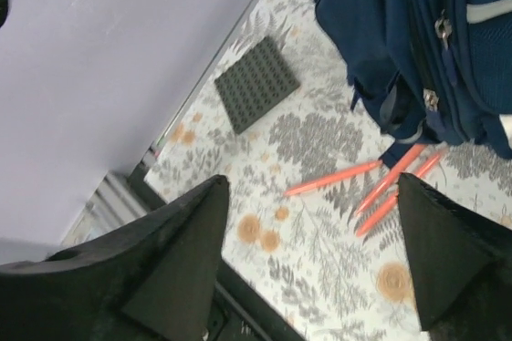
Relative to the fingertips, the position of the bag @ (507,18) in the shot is higher.
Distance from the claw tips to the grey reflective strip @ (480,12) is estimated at 11.0 centimeters.
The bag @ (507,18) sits 12.0 centimeters from the gripper's fingertips.
